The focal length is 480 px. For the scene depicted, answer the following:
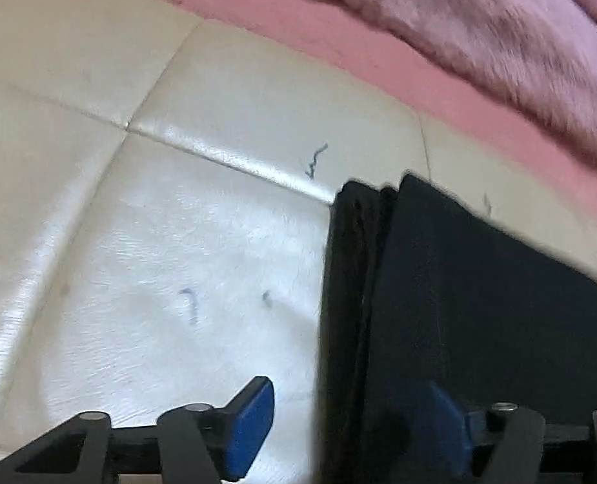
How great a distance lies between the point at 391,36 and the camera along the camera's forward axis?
42.0cm

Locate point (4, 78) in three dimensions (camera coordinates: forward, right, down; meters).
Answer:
(0.236, -0.177, -0.098)

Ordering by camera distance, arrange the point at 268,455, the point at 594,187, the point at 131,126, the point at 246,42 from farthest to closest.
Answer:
the point at 594,187, the point at 246,42, the point at 131,126, the point at 268,455

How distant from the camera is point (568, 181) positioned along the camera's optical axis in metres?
0.46

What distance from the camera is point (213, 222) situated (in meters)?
0.24

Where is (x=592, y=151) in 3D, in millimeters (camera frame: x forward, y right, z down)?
(478, 337, -112)

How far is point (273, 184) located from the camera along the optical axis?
0.900 ft

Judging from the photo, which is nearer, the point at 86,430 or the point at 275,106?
the point at 86,430

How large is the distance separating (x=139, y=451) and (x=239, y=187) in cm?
18.8

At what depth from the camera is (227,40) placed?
343 mm

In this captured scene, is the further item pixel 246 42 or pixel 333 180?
pixel 246 42

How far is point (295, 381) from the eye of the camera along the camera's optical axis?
0.687 ft

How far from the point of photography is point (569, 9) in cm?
99.1

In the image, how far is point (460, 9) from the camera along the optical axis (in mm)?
408

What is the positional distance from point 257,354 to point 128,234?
3.23 inches

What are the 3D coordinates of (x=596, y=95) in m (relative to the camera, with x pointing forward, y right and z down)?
(0.453, 0.332, -0.173)

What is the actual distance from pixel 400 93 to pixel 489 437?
36.1 cm

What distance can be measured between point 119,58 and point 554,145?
17.19 inches

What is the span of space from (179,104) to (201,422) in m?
0.23

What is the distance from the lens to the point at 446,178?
35.2 centimetres

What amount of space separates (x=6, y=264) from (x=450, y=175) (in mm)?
307

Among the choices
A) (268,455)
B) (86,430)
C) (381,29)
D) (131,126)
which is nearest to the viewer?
(86,430)

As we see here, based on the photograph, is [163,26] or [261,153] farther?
[163,26]
